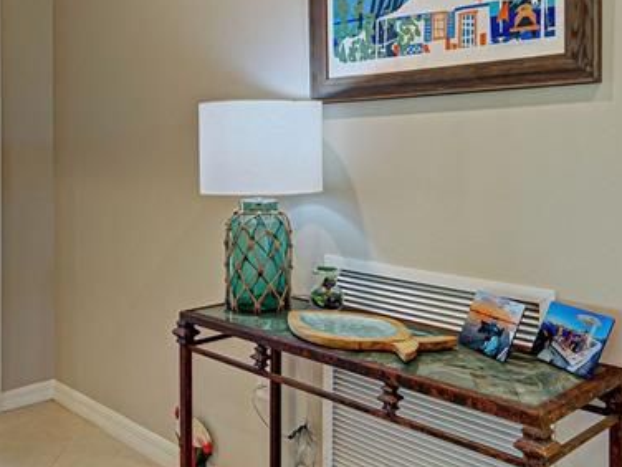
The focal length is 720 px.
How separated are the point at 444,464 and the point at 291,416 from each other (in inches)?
22.4

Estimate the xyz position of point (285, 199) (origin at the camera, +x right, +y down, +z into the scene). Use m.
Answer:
(-0.09, -0.11, 2.13)

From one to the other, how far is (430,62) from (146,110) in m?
1.26

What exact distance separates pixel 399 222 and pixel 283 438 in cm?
80

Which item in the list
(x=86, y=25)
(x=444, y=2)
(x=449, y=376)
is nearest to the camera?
(x=449, y=376)

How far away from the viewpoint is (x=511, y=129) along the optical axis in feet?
5.31

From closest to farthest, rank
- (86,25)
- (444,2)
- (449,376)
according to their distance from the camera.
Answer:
(449,376), (444,2), (86,25)

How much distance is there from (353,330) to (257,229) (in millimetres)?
380

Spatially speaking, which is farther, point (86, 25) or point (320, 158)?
point (86, 25)

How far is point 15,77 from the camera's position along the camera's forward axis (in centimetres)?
298

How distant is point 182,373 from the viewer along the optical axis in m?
1.91

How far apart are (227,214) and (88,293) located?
99 cm

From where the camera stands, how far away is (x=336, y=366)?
153 centimetres

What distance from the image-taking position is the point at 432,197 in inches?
69.7

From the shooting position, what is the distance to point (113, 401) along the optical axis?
2.90 meters

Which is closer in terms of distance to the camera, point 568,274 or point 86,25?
point 568,274

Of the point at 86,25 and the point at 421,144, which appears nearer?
the point at 421,144

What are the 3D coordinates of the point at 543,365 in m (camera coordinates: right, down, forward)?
(0.43, 0.24, 1.47)

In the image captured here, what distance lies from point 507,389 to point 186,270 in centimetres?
139

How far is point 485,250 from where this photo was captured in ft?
5.53

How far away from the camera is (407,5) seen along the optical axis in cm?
174

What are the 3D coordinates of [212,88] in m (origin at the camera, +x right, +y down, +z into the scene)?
(-0.33, -0.48, 2.31)

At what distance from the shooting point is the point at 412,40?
1.74 m
